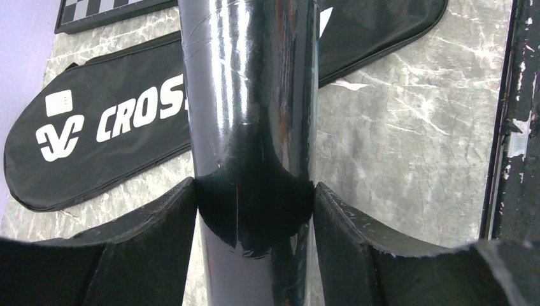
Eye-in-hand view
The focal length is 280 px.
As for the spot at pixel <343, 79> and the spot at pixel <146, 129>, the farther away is the spot at pixel <146, 129>.
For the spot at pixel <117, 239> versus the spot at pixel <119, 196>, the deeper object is the spot at pixel <119, 196>.
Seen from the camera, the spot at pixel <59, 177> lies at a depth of 42.7 cm.
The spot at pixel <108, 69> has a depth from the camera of 41.8 cm.
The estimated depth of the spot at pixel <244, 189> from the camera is 12.0 cm.
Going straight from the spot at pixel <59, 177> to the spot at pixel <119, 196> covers 13.1 cm.
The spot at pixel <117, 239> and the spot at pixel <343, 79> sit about 25.1 cm from each other.
